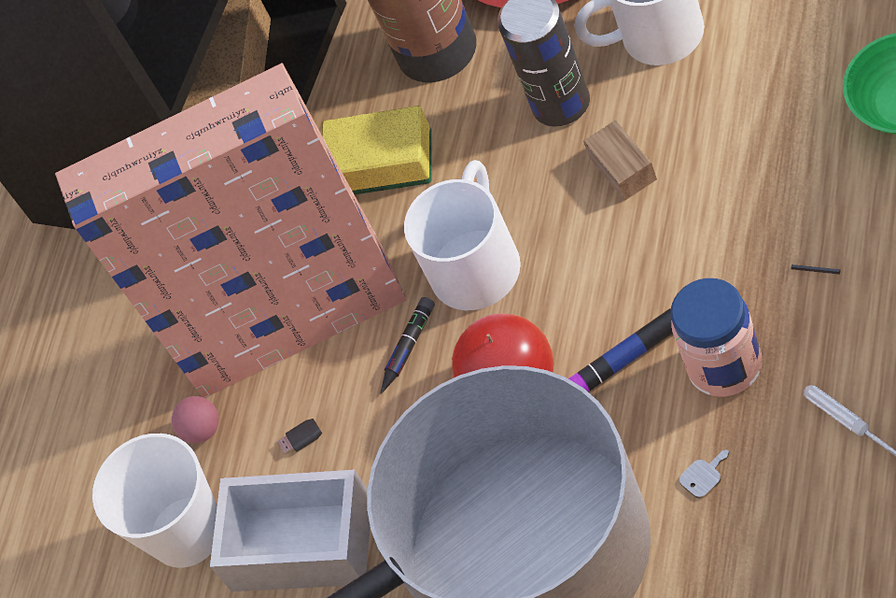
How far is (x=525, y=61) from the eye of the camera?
189.8 cm

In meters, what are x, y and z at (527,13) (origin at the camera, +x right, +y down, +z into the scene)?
(0.067, -0.238, 1.883)

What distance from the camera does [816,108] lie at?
75.65 inches

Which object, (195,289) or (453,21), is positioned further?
(453,21)

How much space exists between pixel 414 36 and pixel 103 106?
0.303 metres

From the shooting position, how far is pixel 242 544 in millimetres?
1845

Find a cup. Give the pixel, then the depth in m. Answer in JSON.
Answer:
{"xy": [156, 498], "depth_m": 1.873}

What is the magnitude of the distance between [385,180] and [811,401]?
441 millimetres

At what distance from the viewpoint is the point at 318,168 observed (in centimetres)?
175.4

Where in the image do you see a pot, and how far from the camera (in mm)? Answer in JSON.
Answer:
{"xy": [505, 494], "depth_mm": 1808}

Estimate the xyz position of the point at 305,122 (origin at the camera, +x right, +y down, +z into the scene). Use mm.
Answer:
(-108, -133, 1707)

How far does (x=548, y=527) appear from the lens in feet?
5.851

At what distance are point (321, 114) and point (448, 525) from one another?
0.446m

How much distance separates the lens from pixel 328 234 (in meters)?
1.822

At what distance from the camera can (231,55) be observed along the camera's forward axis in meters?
2.036

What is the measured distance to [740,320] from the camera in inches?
68.22

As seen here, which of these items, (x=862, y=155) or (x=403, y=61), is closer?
(x=862, y=155)

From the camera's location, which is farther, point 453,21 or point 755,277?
point 453,21

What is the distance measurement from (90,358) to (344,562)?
0.357 metres
